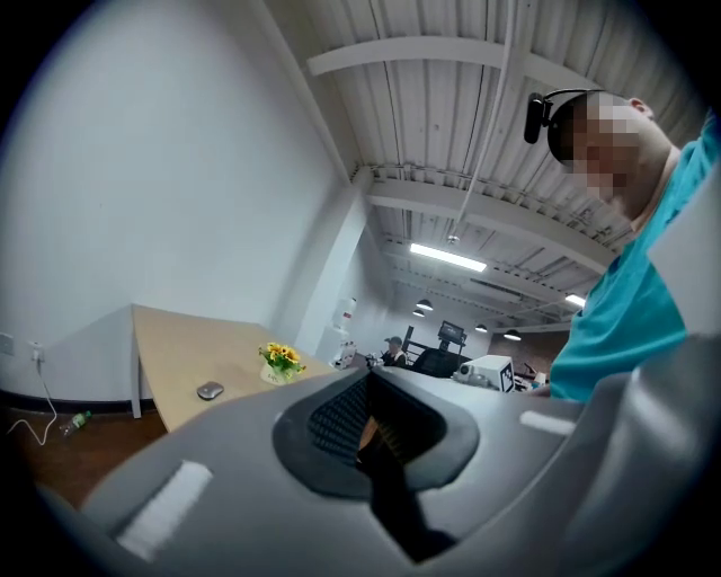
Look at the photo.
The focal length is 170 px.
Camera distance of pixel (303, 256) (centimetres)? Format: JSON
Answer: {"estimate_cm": 171.2}
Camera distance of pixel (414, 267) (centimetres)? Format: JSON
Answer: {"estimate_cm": 437.3}
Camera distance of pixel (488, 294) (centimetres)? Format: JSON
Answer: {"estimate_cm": 374.5}
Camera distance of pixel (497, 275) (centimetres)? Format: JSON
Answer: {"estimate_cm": 316.2}
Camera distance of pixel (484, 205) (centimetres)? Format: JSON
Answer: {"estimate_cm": 163.7}
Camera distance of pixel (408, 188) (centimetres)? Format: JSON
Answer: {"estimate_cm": 194.7}
